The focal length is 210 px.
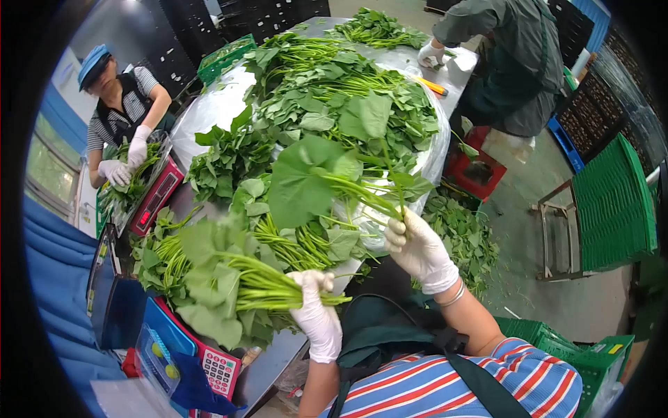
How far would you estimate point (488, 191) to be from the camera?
118.3 cm

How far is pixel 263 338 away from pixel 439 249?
318mm

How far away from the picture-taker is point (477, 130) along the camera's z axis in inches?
36.13

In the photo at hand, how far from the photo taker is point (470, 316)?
28.6cm

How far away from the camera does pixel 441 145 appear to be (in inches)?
20.90

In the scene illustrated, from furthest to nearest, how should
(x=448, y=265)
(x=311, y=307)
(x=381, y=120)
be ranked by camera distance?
(x=448, y=265)
(x=311, y=307)
(x=381, y=120)

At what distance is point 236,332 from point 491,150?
1133 mm

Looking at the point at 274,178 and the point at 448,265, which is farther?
the point at 448,265

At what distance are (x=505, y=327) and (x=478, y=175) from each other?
3.509 ft

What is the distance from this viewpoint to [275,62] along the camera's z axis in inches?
20.60

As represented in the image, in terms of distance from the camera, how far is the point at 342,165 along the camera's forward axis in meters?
0.19

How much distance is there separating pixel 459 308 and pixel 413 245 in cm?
13.9

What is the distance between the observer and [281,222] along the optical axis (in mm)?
198

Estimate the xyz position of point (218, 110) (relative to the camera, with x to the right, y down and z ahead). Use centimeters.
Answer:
(-55.2, -43.0, 70.0)

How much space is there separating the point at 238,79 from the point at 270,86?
435 millimetres

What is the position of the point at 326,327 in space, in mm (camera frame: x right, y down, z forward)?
(-31, 154, 258)

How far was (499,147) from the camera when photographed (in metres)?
0.79

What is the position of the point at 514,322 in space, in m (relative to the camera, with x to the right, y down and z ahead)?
(0.878, 0.585, 0.770)

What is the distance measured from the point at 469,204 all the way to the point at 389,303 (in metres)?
0.99

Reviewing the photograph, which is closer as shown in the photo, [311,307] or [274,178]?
[274,178]

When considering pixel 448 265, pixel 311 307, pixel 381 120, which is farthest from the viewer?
pixel 448 265

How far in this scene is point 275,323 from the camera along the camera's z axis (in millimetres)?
329

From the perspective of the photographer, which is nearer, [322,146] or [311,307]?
[322,146]
